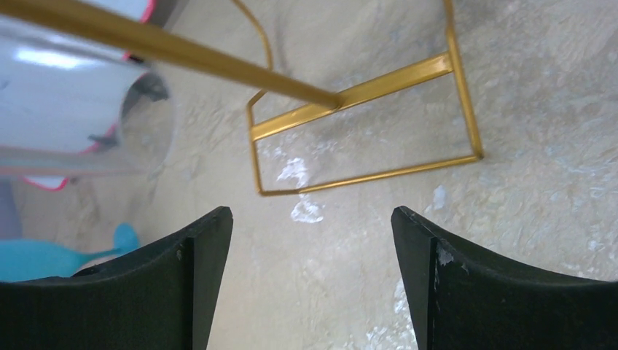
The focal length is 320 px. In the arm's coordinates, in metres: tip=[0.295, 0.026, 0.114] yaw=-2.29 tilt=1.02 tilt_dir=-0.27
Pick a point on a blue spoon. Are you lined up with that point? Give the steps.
Blue spoon: at (33, 259)
Where the gripper would land if it went straight down: (392, 198)
Gap right in the image ≈ -0.365 m
Gap up in the image ≈ -0.078 m
Image right, in the arm's axes = (cos(yaw), sin(yaw)) = (cos(-2.29), sin(-2.29)) = (-0.659, -0.752)
Image up, in the arm's axes = (-sin(yaw), cos(yaw)) = (0.752, -0.659)
Move = gap right * image right + gap up * image up = -0.365 * (-0.659, -0.752) + (-0.078) * (0.752, -0.659) = (0.182, 0.326) m
Goal = tip + move = (0.295, 0.026) + (0.182, 0.326) = (0.477, 0.352) m
Distance to move = sqrt(0.182^2 + 0.326^2) = 0.373 m
Lined up (within 0.02 m)? 0.373 >= 0.02, so no
